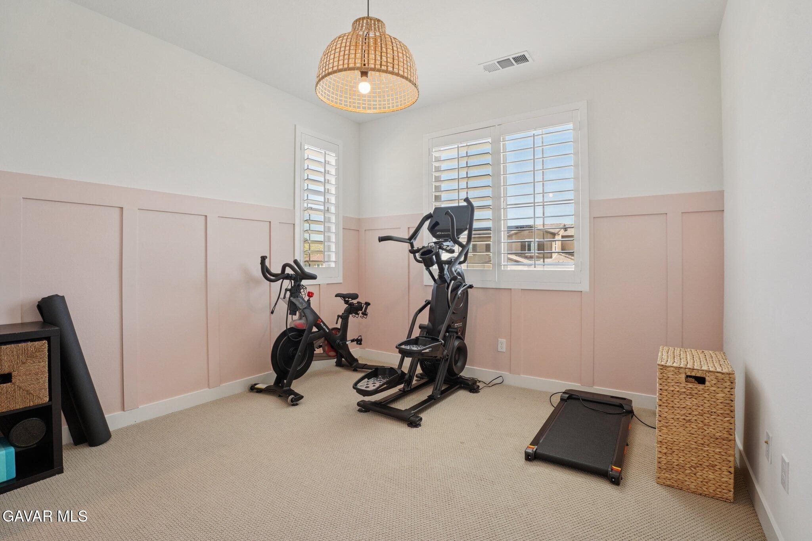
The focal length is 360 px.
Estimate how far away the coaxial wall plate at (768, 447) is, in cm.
152.3
